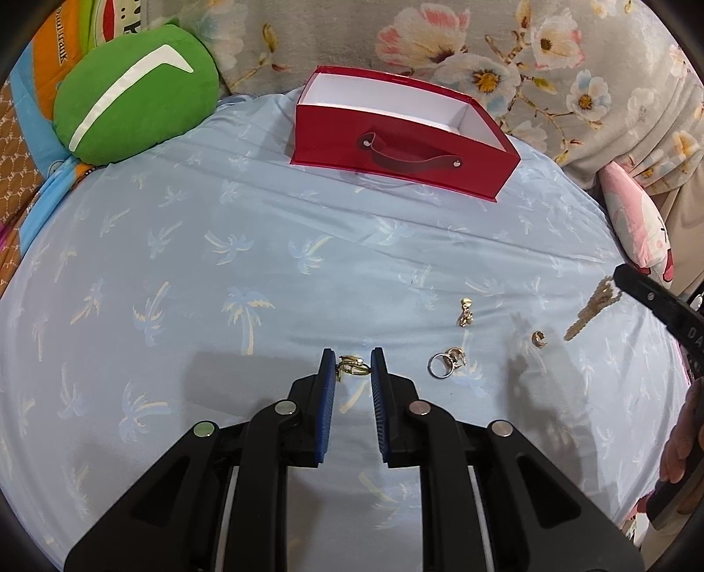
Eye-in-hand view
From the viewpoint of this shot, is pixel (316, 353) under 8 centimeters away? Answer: No.
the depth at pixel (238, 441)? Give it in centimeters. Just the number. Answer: 6.2
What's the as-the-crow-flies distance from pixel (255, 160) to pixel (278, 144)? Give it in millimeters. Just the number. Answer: 61
